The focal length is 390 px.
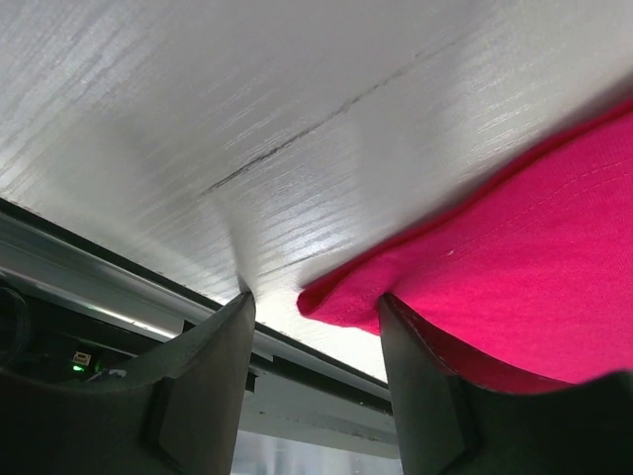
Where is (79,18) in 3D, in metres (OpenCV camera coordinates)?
(-0.040, -0.038, 0.064)

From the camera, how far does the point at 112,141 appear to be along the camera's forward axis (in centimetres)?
8.6

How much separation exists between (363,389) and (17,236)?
21.9cm

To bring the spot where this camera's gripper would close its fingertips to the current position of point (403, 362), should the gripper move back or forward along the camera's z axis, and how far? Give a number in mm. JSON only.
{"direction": "back", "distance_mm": 49}

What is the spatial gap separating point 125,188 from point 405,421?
9.3 cm

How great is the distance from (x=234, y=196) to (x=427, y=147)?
49mm

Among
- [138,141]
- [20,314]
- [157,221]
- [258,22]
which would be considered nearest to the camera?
[258,22]

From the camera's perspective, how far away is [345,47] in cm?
6.8

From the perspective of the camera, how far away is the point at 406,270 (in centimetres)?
12.8

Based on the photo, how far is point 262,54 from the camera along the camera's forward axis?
0.069 metres

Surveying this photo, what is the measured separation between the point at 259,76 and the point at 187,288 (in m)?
0.094

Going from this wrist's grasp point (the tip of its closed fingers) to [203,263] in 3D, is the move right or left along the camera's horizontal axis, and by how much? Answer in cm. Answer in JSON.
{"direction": "left", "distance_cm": 3.7}

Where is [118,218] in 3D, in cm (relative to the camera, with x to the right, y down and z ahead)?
(-5.7, -0.7, 10.9)

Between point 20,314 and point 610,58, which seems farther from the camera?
point 20,314

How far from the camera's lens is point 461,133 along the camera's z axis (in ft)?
0.272

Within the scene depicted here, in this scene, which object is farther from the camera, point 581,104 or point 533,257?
point 533,257

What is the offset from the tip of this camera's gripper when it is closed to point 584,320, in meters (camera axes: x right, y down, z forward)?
(0.114, 0.015, 0.013)

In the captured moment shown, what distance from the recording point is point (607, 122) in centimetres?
8.0

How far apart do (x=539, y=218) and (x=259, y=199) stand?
0.251ft

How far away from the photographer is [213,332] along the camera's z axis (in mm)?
94

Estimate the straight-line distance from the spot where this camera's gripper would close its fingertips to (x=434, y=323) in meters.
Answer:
0.054

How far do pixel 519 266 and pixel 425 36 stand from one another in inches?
3.49

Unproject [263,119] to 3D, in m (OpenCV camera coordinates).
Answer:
(-0.012, -0.026, 0.081)

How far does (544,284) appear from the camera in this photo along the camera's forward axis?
0.450ft

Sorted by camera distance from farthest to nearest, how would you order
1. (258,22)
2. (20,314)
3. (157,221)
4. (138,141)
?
1. (20,314)
2. (157,221)
3. (138,141)
4. (258,22)

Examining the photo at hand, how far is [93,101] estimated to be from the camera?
77mm

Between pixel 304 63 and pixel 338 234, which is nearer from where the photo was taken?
pixel 304 63
